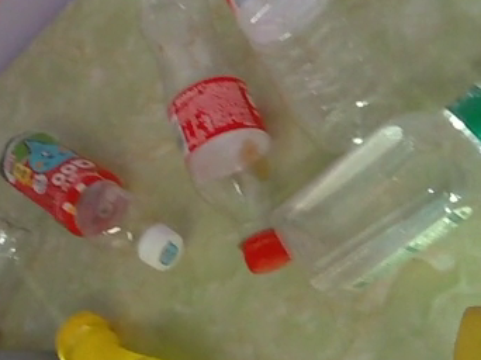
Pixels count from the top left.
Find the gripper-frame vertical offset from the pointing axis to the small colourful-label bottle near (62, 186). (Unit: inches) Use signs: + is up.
-6.3
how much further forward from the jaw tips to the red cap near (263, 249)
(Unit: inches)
8.2
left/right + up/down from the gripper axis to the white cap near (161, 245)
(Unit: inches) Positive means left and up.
(0.4, -6.7)
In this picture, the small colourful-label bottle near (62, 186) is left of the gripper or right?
left
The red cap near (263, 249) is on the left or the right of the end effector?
right
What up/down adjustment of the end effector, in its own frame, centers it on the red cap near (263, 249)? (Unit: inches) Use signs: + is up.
-5.5
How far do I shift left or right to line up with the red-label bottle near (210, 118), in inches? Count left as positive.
-0.9
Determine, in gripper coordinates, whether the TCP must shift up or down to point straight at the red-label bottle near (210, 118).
down
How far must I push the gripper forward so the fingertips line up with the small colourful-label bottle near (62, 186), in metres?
0.316
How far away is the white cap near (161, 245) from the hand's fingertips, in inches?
12.1
